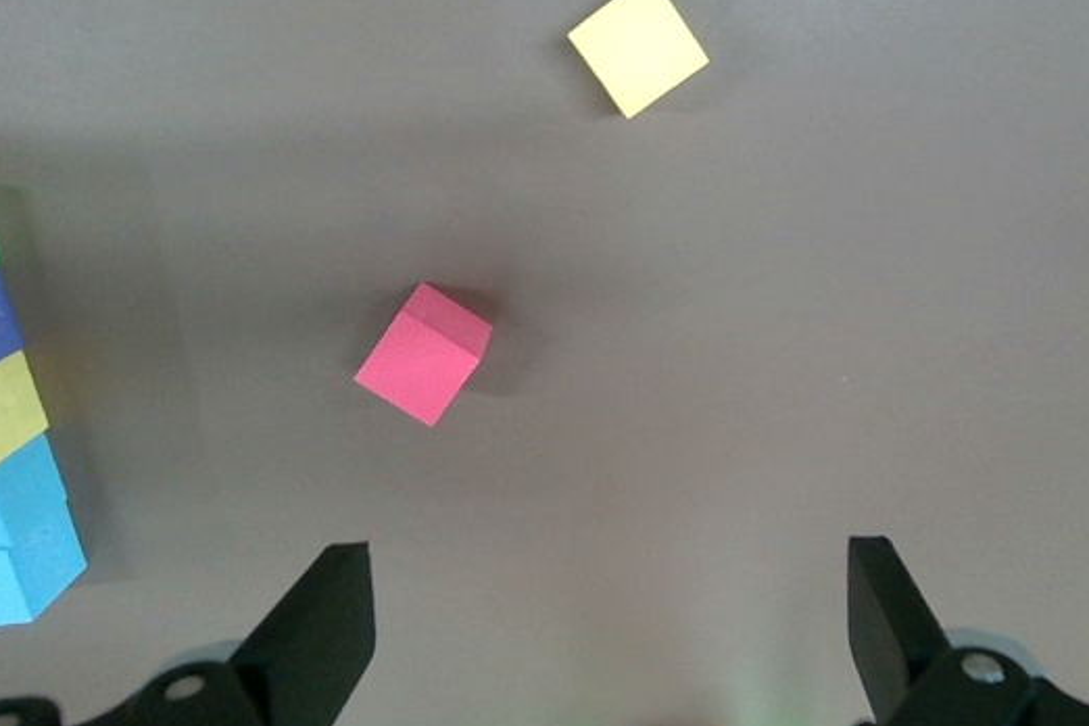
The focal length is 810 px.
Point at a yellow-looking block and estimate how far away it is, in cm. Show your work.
Position in the image: (639, 46)
Edges: (609, 3), (669, 88)
Size in pixels = sqrt((669 - 609)^2 + (88 - 3)^2) = 104 px
Real size ≈ 6.0 cm
Distance from the camera = focal length * real size / size in pixels = 810 * 6.0 / 104 = 46.7 cm
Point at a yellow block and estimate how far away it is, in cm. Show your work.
Position in the image: (17, 412)
Edges: (19, 353), (19, 447)
Size in pixels = 447 - 353 = 94 px
Real size ≈ 6.5 cm
Distance from the camera = focal length * real size / size in pixels = 810 * 6.5 / 94 = 56.0 cm
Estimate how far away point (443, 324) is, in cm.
53.4
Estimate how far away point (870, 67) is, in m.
0.55
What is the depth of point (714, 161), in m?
0.56
